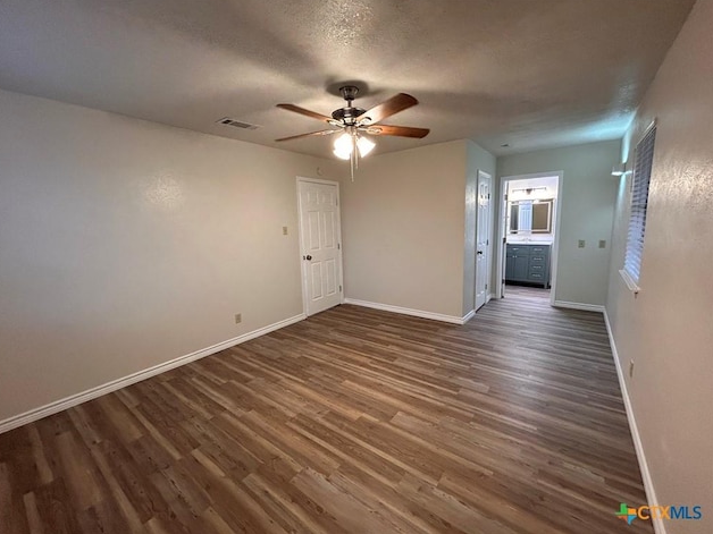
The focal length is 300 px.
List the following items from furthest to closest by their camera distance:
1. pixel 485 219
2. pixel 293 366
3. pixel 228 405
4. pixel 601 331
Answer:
pixel 485 219 → pixel 601 331 → pixel 293 366 → pixel 228 405

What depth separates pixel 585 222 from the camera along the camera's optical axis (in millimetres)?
4407

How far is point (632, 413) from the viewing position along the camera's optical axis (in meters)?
2.07

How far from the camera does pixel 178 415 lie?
7.80 ft

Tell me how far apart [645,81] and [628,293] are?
1.65 meters

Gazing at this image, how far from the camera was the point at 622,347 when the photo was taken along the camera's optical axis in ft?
8.80

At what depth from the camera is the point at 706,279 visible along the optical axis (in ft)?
3.63

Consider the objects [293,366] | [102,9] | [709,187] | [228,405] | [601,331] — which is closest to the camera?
[709,187]

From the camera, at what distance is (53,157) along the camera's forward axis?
2.34m

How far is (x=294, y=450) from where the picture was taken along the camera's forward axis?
6.53 ft

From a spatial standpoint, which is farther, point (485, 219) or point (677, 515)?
point (485, 219)

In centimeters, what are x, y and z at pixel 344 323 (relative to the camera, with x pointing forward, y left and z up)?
(436, 18, -83)

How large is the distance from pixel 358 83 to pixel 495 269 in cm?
423

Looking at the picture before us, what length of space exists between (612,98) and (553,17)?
159 centimetres

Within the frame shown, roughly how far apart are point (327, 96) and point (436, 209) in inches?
90.2

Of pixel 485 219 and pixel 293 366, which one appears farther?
pixel 485 219

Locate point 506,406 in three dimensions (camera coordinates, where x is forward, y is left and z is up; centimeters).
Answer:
(236, -119, -110)

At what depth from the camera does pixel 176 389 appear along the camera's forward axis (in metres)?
2.75

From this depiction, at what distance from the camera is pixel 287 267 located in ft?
14.1

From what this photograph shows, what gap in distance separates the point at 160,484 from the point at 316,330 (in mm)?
2476

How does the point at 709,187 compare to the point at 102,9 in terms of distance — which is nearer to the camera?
the point at 709,187

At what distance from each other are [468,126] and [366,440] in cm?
314

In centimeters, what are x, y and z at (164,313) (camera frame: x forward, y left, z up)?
(306, 198, -48)
